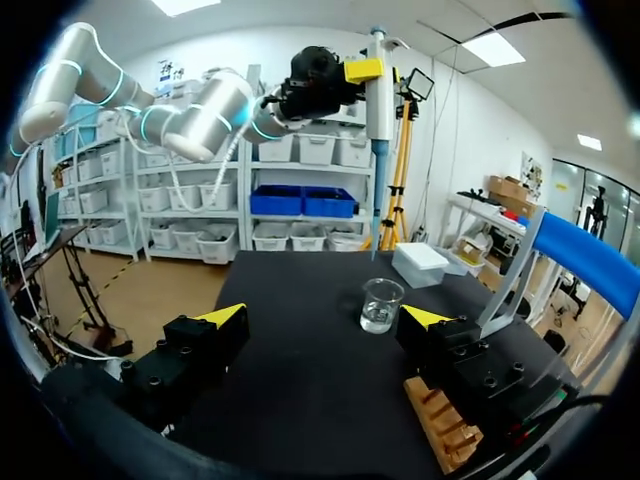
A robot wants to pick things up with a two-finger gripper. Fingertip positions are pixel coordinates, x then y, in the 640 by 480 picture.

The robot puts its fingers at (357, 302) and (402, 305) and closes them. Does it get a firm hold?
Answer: Yes

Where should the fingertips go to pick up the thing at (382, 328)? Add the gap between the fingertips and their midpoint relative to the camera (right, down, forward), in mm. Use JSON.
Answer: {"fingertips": [[356, 296], [404, 309]], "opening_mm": 88, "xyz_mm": [95, 118, 338]}

